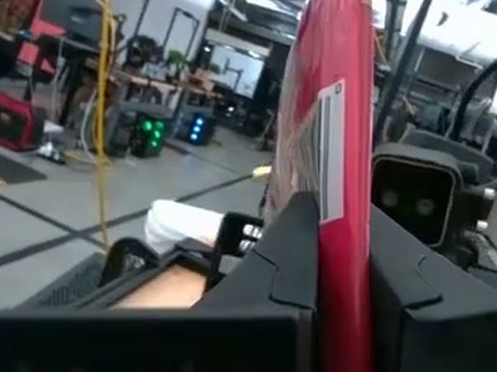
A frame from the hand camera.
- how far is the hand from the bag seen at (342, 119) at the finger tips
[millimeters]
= 32
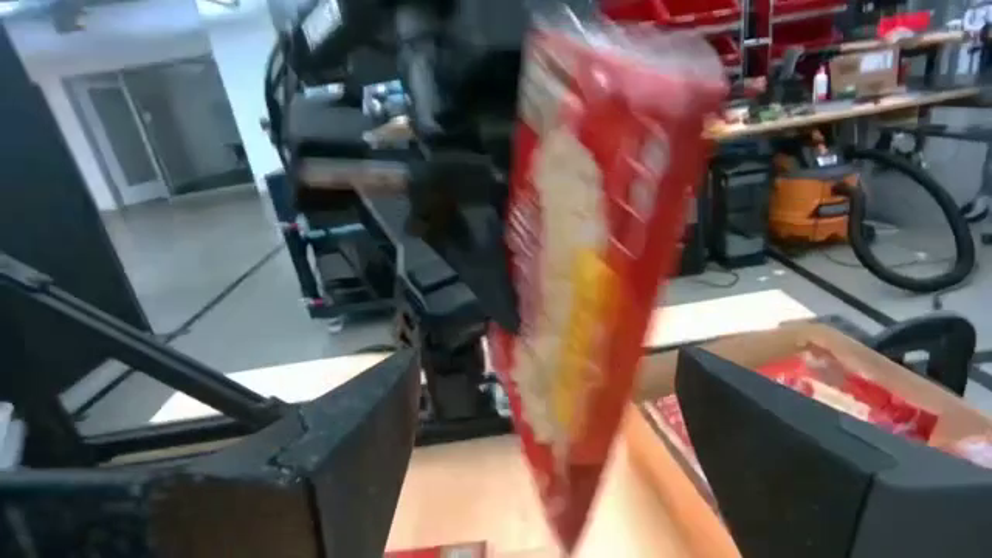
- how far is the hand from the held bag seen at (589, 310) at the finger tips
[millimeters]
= 47
